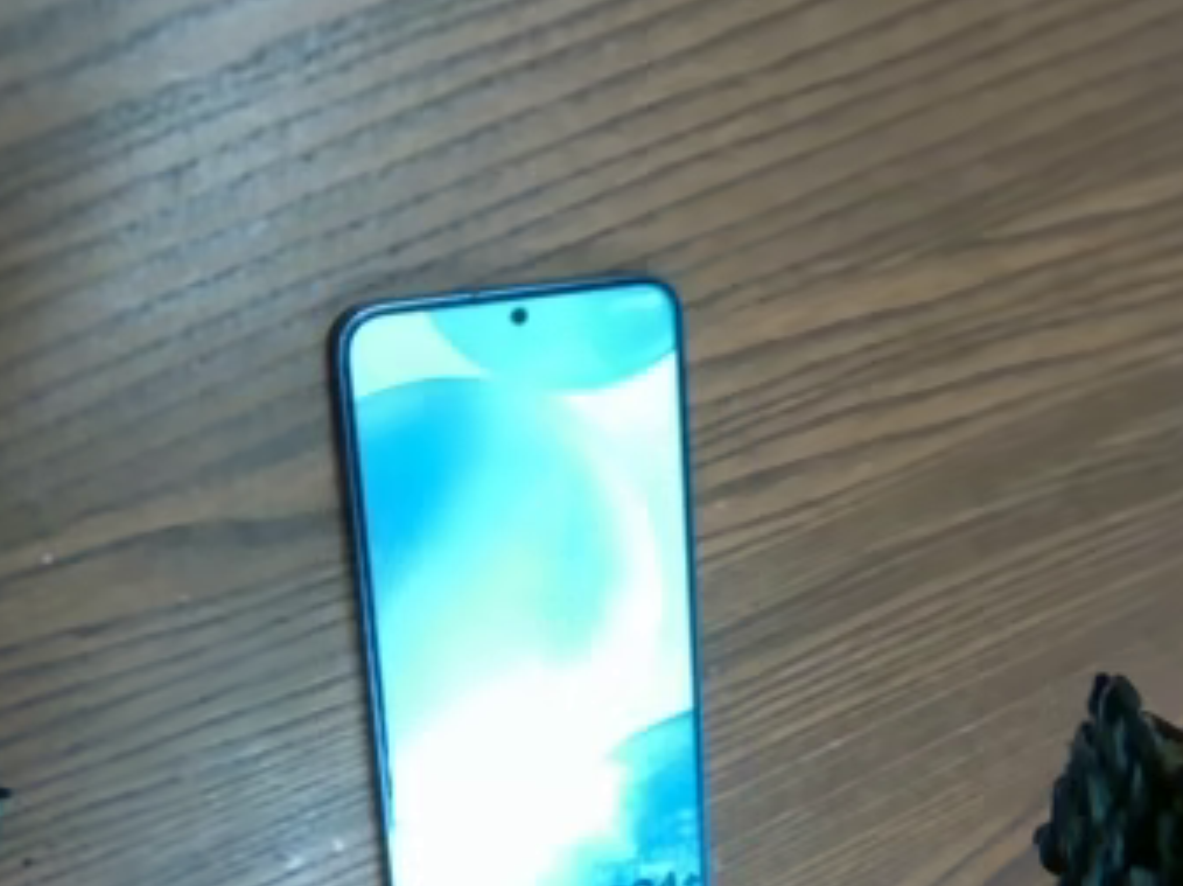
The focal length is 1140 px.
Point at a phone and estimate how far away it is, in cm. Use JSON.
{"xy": [516, 439], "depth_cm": 23.6}
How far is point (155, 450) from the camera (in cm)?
21.6
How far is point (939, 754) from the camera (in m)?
0.307
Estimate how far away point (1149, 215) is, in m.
0.310
